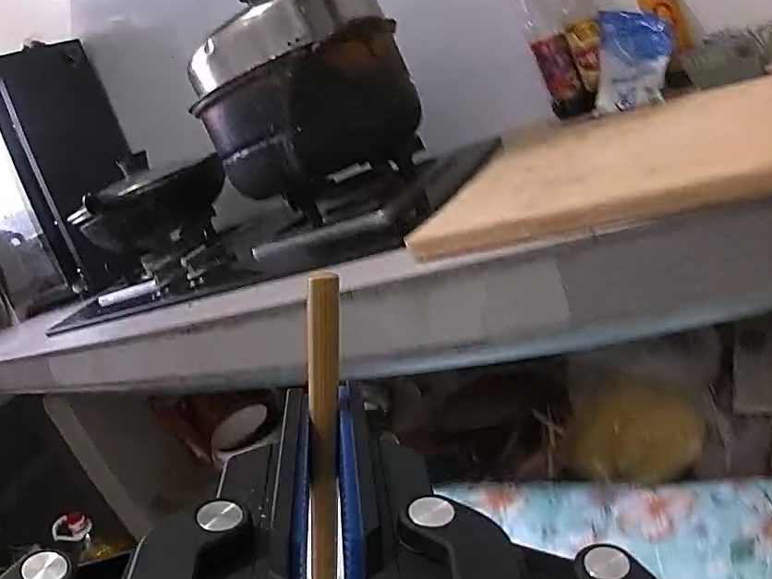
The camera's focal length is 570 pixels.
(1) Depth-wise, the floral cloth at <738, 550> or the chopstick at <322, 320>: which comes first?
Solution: The closer one is the chopstick.
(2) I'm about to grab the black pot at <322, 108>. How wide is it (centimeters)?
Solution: Approximately 14.6 centimeters.
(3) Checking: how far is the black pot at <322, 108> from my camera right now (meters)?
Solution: The depth is 0.605 meters.
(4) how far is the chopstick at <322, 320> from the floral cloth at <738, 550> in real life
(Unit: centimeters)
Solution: Around 44.0 centimeters, point to point.
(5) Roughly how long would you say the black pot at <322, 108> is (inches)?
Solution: Around 9.9 inches long.
